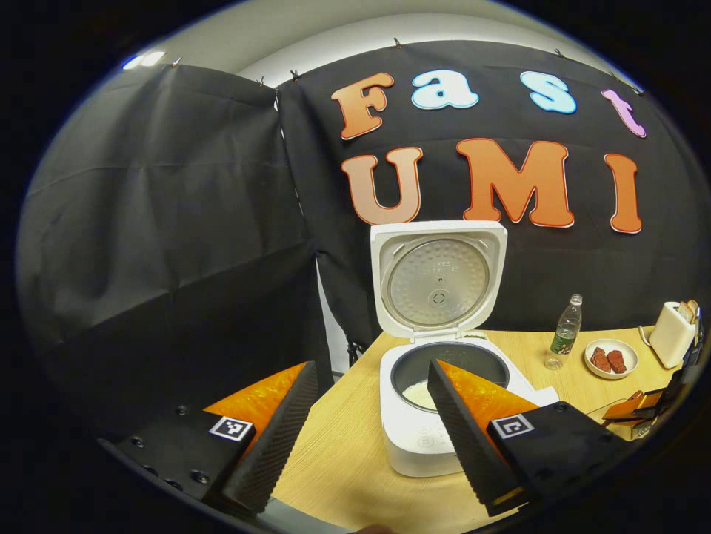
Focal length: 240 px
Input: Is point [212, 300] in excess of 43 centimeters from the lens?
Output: Yep
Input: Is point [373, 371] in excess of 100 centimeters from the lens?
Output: Nope
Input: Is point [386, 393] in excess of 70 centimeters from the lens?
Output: Nope
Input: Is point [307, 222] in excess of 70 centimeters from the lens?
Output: Yep
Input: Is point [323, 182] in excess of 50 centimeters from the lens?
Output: Yep
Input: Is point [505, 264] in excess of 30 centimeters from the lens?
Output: Yep
